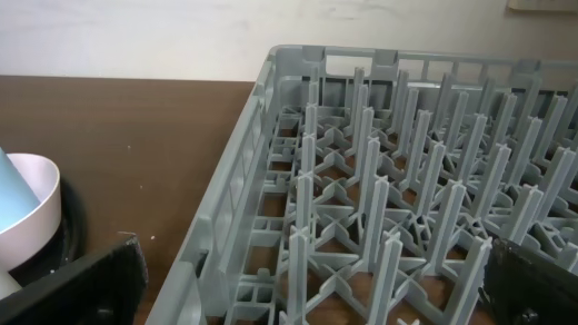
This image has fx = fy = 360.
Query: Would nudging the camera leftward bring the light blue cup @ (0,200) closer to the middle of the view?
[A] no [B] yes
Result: [B]
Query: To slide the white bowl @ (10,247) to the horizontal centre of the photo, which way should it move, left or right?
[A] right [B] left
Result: [A]
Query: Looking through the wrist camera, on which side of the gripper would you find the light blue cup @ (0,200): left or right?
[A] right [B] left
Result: [B]
